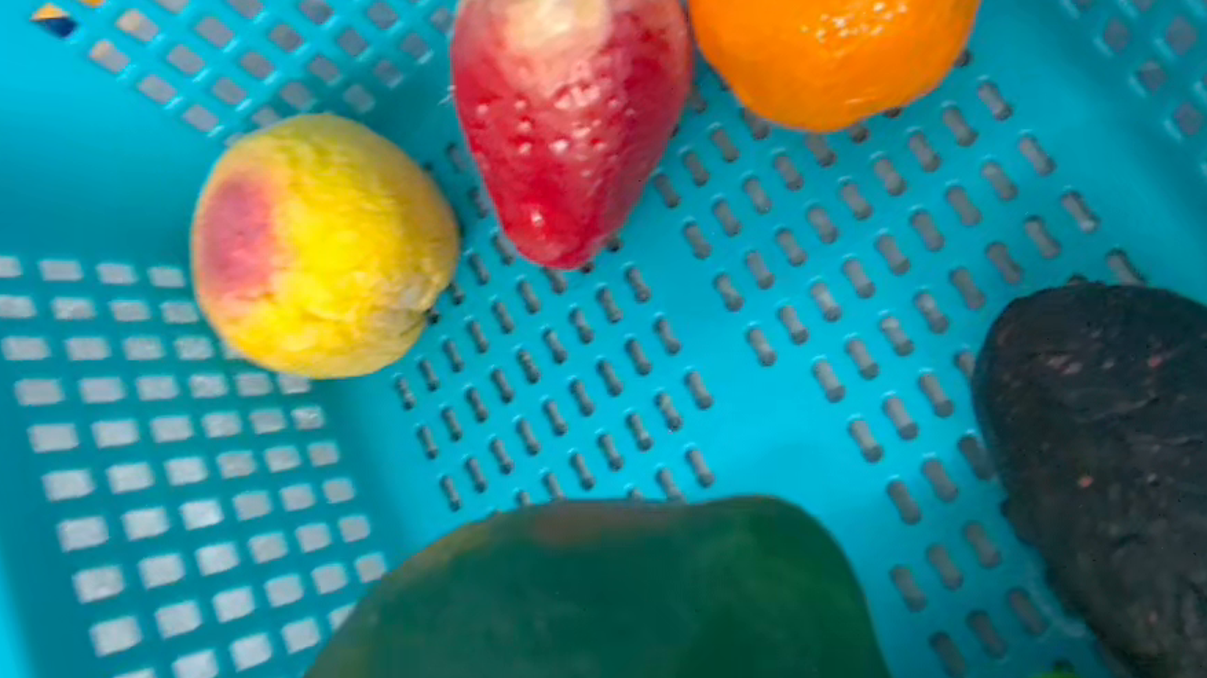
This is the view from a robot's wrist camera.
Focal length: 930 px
[INFO] the yellow fruit at pixel <321, 237> aperture needed: 6.0 cm
[INFO] the yellow fruit at pixel <321, 237> depth (from camera): 21.6 cm
